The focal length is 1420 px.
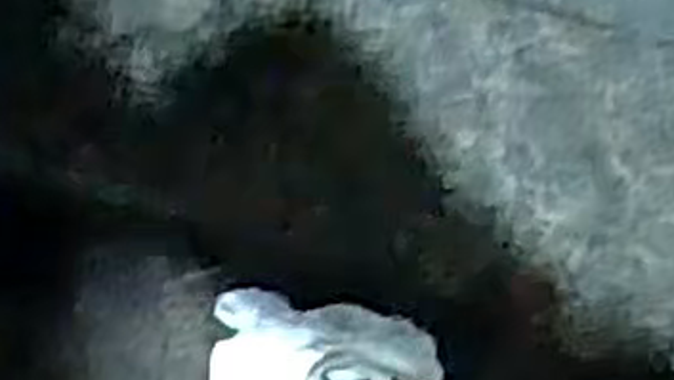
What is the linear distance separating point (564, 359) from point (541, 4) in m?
0.13

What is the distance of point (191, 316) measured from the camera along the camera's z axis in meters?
0.53

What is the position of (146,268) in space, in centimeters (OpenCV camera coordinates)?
(-7.2, 2.9, 53.2)

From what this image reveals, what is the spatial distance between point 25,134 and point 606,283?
8.69 inches

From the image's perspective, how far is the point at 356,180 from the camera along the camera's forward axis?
524mm

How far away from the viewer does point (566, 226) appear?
0.52 m

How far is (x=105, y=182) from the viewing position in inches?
20.87

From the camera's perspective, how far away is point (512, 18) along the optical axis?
1.678 ft

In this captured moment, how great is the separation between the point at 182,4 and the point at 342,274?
115 mm

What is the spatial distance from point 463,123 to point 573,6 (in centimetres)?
5.5

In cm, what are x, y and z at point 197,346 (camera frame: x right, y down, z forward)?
(-5.2, 5.9, 53.0)

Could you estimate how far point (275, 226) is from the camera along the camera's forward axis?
0.53 m

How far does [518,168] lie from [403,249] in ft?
0.16

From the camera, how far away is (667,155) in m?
0.52

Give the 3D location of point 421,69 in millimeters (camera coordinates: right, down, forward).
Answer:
(30, -43, 517)

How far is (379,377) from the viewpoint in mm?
517

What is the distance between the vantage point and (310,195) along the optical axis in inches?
20.76

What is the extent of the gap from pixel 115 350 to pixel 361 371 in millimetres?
94
